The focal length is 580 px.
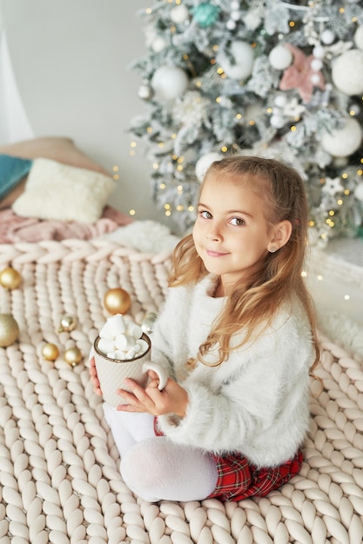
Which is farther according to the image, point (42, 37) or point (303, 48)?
point (42, 37)

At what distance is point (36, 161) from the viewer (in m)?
2.13

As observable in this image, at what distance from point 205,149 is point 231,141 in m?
0.13

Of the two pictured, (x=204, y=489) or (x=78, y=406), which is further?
(x=78, y=406)

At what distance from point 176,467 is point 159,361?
0.22 m

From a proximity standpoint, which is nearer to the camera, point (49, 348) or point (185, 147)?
point (49, 348)

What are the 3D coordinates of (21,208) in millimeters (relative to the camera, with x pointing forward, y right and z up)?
(2014, -558, 220)

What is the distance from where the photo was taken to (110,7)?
243cm

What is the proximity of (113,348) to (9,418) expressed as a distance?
40cm

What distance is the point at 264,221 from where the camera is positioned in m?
0.93

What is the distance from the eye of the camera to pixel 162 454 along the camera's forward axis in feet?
3.19

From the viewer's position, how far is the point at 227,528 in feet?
3.13

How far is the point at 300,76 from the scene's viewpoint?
181cm

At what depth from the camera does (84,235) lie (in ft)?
6.32

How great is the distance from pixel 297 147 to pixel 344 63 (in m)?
0.29

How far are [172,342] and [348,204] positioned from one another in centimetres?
117

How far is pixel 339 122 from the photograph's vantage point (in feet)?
5.85

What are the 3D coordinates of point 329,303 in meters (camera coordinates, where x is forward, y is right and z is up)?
(1.80, 0.46, -0.10)

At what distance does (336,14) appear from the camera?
175cm

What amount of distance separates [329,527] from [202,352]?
0.36m

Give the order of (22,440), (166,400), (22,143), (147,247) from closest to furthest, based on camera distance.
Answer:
(166,400) → (22,440) → (147,247) → (22,143)

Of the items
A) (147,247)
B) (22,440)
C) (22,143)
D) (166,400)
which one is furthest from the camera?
(22,143)

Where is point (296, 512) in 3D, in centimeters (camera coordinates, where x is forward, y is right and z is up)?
(99, 20, -41)
